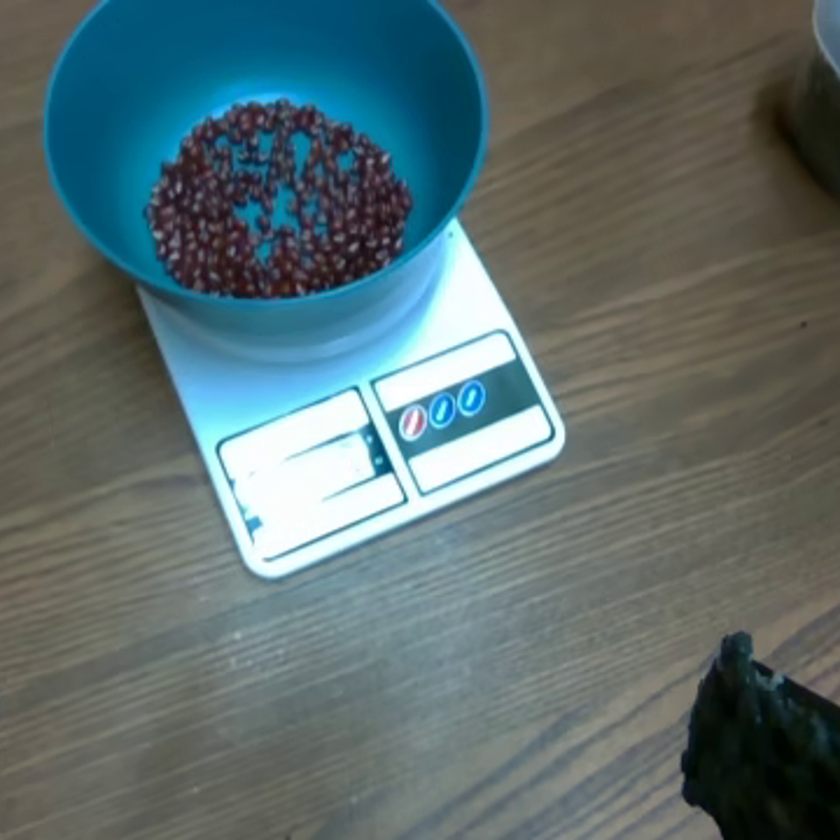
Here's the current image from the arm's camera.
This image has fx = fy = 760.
Relative to the gripper, how far over to the left or right is the blue bowl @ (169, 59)? A rough figure will do. Say it as you would aloud.
Answer: Left seventy-six millimetres.
Does the hand's line of travel pass the white scale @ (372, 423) at a distance of 34 millimetres or less? Return a boolean.
Answer: False
What's the range from the camera to the blue bowl? A rough figure will do. Say it as you would aloud.
Answer: Three hundred twenty-four millimetres.
